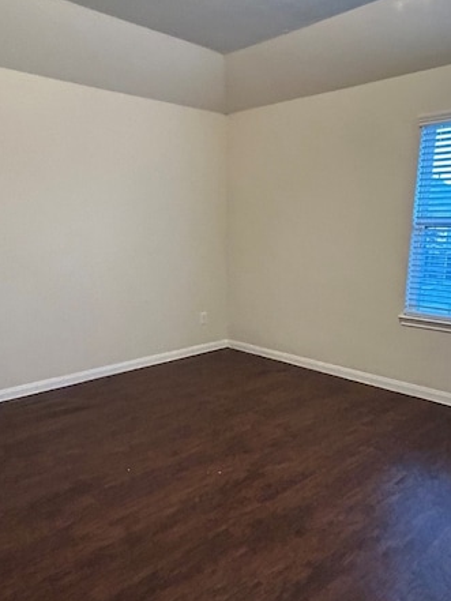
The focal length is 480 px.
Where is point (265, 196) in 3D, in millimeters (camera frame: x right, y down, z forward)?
(380, -940, 4671)

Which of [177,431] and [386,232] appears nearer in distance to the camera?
[177,431]

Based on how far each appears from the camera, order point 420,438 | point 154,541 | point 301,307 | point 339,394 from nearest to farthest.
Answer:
point 154,541
point 420,438
point 339,394
point 301,307

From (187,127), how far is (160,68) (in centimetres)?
71

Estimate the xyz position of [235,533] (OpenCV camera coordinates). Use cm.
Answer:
(4, 105, 206)

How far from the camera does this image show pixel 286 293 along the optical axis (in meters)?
4.58

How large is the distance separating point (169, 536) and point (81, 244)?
262 centimetres

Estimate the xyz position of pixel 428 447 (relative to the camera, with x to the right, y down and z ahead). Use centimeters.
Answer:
(125, 92, 287)

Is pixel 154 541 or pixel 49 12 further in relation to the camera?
pixel 49 12

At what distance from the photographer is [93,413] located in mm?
3412

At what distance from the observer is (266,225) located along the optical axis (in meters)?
4.70

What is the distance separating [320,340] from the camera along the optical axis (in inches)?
172

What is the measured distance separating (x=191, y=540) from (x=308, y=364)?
2623 mm

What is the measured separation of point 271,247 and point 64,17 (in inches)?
94.5

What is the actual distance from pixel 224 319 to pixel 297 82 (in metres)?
2.33

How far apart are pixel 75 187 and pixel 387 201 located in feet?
7.97

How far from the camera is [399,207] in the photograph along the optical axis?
3736mm

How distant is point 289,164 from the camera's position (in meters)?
4.43

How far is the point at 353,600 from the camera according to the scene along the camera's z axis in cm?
168

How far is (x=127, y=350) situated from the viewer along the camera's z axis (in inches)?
173

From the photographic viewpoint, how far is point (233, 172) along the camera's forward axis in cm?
495

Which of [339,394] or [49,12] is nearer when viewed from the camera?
[49,12]

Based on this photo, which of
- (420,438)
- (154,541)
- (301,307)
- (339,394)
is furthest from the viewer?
(301,307)
